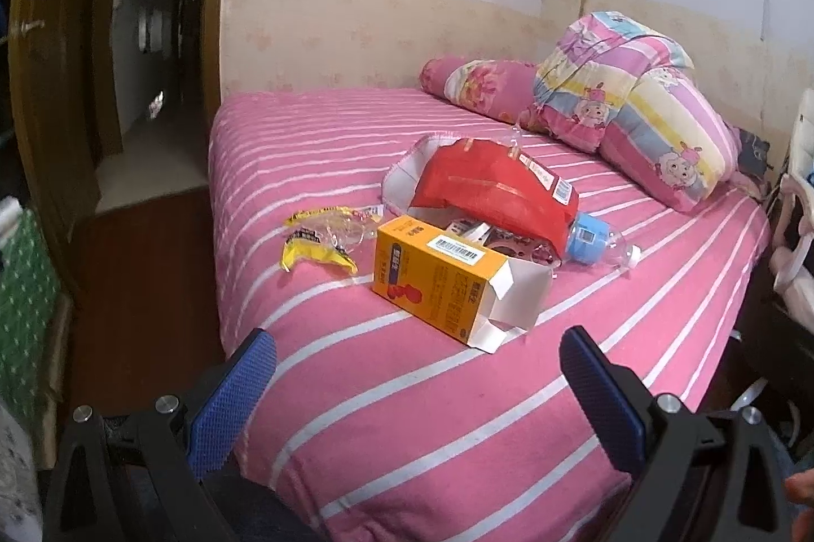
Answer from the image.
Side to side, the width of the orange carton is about 82 mm.
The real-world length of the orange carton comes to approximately 157 mm.
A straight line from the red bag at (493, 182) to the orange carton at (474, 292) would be 149 mm long.
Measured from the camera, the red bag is 371 mm away.
